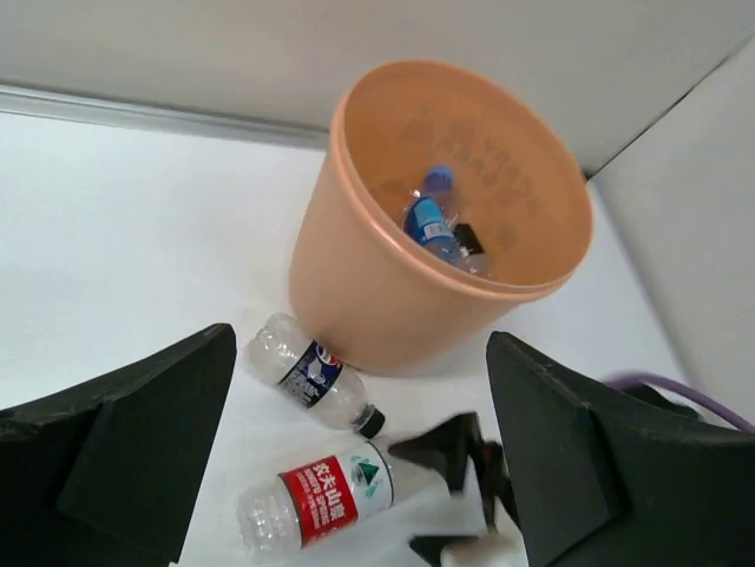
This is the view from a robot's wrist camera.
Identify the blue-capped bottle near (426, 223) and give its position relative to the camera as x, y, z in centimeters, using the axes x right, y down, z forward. (4.4, -5.7, 41.5)
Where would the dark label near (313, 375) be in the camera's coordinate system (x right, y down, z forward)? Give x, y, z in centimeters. (-6.0, 8.2, 43.6)
